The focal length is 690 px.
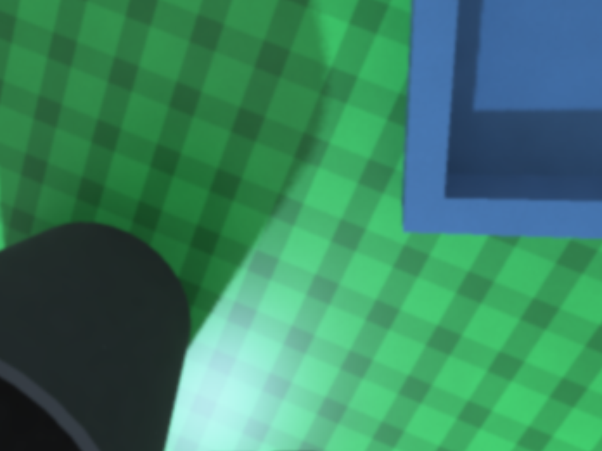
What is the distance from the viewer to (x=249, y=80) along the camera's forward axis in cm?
16.8

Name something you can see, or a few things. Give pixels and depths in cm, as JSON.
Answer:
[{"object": "tray", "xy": [589, 33], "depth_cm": 15.4}]

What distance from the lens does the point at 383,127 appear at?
16.9 cm

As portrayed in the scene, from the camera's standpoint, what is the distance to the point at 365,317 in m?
0.187

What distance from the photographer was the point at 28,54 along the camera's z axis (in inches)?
6.76

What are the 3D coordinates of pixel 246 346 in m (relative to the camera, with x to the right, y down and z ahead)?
(-0.015, 0.034, 0.194)

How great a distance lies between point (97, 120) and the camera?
176mm

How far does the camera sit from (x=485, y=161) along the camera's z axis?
0.545ft

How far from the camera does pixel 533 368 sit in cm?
18.7

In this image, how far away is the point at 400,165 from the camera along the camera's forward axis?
17.2 centimetres
